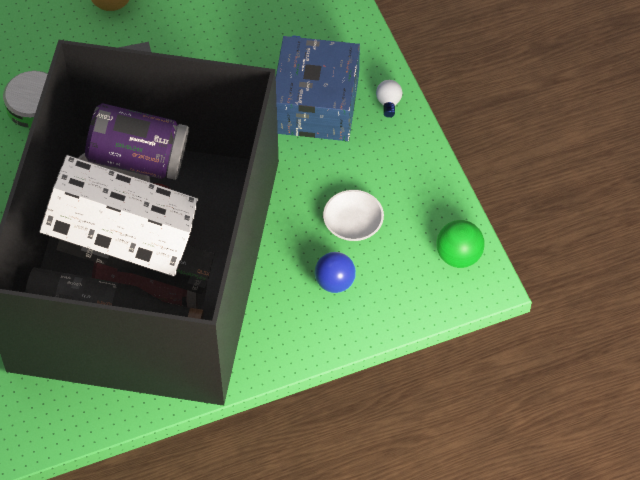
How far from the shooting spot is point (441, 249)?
2455mm

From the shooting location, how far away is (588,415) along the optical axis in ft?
10.576

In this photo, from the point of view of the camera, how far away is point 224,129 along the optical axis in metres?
2.531

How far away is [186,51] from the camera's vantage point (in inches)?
106.04

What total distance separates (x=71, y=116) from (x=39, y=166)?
0.159 metres

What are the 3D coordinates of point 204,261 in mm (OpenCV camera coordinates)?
(-152, 28, 2342)

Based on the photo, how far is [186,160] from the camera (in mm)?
2584

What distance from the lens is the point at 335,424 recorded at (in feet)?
10.548

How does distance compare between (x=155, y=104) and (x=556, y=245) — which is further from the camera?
(x=556, y=245)

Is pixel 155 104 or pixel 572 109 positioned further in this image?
pixel 572 109

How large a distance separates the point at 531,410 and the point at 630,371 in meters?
0.203

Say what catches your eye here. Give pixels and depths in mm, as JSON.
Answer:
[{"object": "bowl", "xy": [353, 215], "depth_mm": 2533}, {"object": "ball", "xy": [460, 243], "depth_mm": 2439}]

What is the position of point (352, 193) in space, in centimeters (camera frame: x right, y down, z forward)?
(4.6, -6.6, 253.7)

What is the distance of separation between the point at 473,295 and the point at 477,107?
3.857ft

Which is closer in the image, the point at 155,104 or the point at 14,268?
the point at 14,268

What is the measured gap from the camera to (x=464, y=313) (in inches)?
96.56

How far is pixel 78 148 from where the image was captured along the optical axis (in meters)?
2.596

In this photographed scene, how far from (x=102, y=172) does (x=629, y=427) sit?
1308mm
